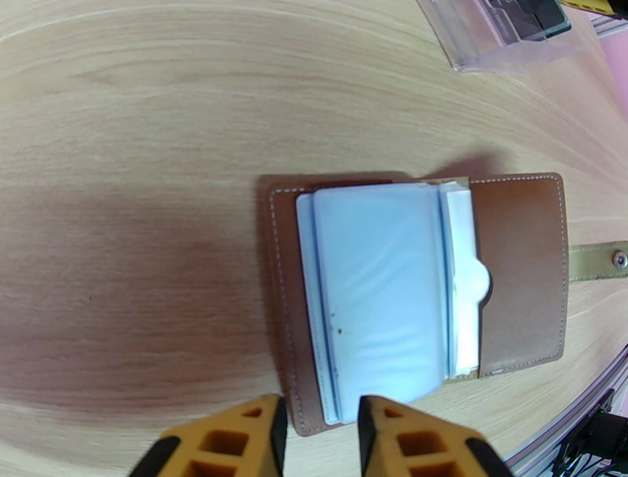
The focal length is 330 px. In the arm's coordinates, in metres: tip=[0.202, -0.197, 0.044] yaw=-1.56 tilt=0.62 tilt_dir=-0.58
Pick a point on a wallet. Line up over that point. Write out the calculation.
Wallet: pixel (416, 299)
Going straight down, the gripper lands at: (292, 374)
Offset right in the picture ≈ 0.053 m
Offset up in the picture ≈ 0.026 m
Picture right, in the arm's axes = (cos(yaw), sin(yaw)) = (cos(-1.56), sin(-1.56)) = (0.011, -1.000)
Picture up, in the arm's axes = (-sin(yaw), cos(yaw)) = (1.000, 0.011)
Move = offset right × picture right + offset up × picture up = 0.053 × (0.011, -1.000) + 0.026 × (1.000, 0.011) = (0.027, -0.053) m
Target = tip + move = (0.202, -0.197) + (0.027, -0.053) = (0.229, -0.250) m
Distance to move = √(0.027² + (-0.053)²) = 0.059 m
Lined up to begin with (within 0.02 m)? 0.059 ≥ 0.02, so no
